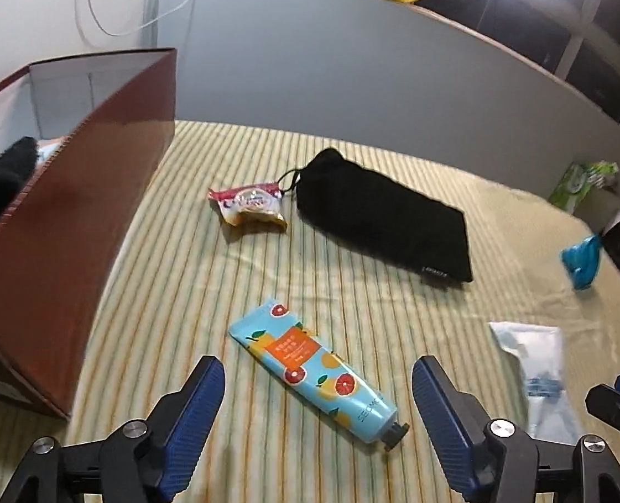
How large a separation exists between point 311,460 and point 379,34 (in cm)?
71.6

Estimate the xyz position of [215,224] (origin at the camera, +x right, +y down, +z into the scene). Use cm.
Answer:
(-7.1, -2.0, 24.9)

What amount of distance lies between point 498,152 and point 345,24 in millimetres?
501

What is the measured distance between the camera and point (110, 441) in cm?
6.3

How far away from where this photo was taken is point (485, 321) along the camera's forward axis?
23.2 cm

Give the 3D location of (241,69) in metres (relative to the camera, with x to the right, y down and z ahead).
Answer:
(-0.144, -0.385, 0.634)

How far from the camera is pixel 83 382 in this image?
145 millimetres

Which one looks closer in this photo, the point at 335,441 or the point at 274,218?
the point at 335,441

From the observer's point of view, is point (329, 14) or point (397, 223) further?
point (329, 14)

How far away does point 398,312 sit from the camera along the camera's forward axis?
22.1cm

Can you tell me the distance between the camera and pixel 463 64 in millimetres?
614

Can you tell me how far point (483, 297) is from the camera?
0.248 meters

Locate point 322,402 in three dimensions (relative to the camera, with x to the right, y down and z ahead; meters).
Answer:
(0.006, 0.074, 0.156)

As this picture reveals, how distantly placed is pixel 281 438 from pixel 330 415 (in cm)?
2.7

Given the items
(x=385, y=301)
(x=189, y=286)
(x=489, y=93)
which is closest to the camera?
(x=189, y=286)

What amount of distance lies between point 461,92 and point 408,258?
2.023 ft

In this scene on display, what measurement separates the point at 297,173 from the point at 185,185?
0.319 ft

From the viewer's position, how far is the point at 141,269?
207 millimetres

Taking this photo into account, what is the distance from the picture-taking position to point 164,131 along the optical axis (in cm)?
29.5

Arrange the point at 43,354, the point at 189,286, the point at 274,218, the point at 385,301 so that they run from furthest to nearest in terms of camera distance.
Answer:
the point at 274,218 → the point at 385,301 → the point at 189,286 → the point at 43,354

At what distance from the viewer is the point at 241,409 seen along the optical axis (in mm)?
157

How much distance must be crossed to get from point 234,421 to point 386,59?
70.6 centimetres

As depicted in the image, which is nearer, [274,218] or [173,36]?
[274,218]
